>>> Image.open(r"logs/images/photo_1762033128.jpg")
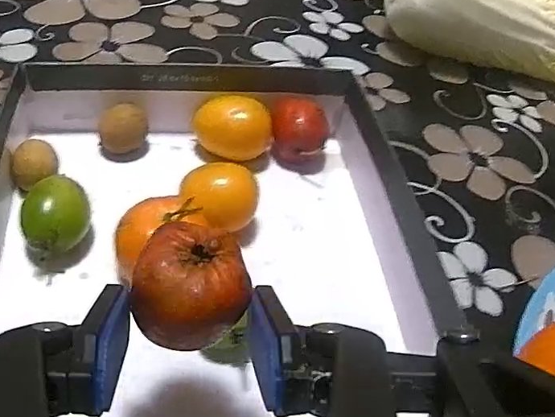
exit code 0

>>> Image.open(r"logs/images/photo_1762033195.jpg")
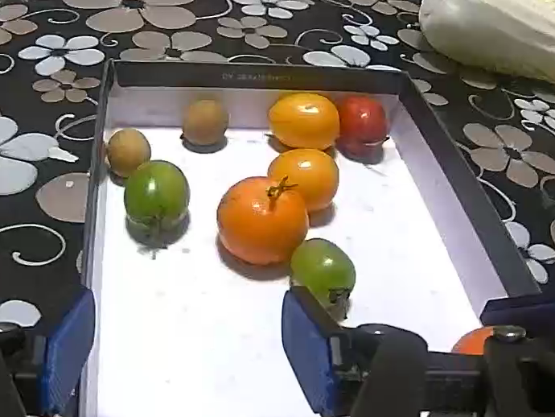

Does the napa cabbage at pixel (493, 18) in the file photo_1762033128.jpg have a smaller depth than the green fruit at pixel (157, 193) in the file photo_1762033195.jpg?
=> No
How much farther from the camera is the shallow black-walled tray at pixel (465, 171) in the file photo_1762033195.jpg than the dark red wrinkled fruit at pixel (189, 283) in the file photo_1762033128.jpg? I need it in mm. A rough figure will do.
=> 122 mm
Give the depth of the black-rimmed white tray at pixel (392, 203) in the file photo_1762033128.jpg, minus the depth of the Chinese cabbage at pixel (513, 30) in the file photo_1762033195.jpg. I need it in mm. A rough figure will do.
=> -154 mm
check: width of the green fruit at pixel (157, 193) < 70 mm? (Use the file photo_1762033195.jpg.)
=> Yes
